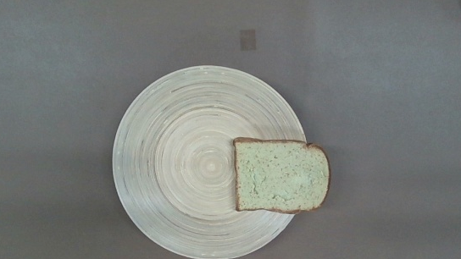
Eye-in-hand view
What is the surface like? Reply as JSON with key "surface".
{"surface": "plain grey-brown"}
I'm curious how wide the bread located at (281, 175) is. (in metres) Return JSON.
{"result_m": 0.139}
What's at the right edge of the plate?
A slice of bread
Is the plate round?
Yes, it's round.
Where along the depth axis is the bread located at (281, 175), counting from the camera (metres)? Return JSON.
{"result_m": 0.489}
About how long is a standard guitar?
A standard acoustic guitar is about 1 metre long.
